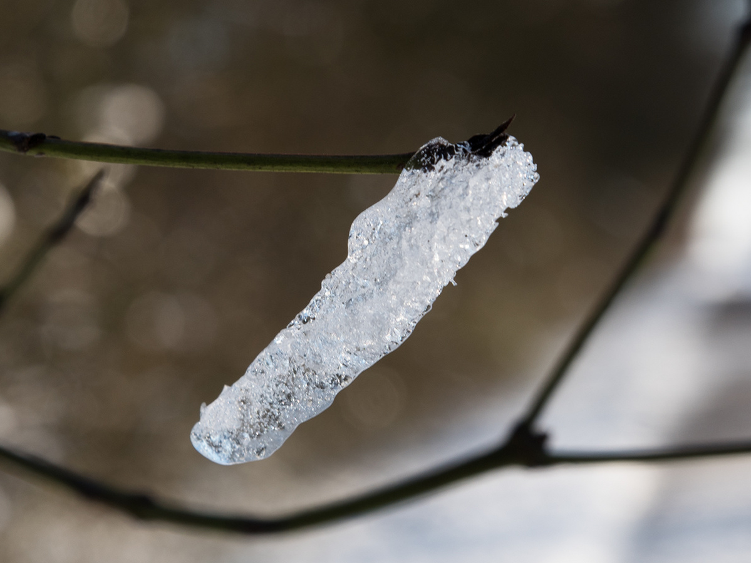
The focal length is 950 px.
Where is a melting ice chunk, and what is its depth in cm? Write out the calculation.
Location: (371, 293)
Endpoints: (216, 460), (511, 138)
Size in the image = √((511 - 216)² + (460 - 138)²) = 437 px
Actual size ≈ 5.4 cm
Depth = focal length · actual size / size in the image = 950 · 5.4 / 437 = 11.7 cm
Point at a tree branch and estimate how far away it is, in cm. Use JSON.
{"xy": [2, 291], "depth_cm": 18.0}
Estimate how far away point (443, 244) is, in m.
0.115
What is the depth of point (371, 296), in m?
0.118
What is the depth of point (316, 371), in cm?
12.1
